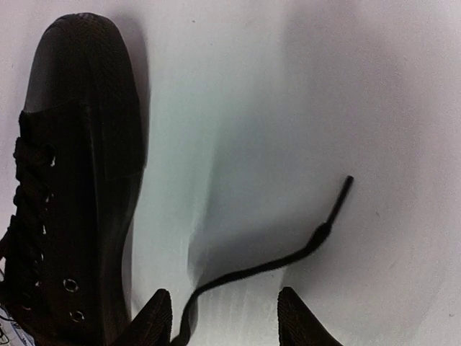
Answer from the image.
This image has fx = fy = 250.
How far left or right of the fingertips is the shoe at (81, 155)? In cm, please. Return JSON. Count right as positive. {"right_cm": -5.9}
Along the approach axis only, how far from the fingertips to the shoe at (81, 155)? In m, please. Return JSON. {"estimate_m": 0.020}
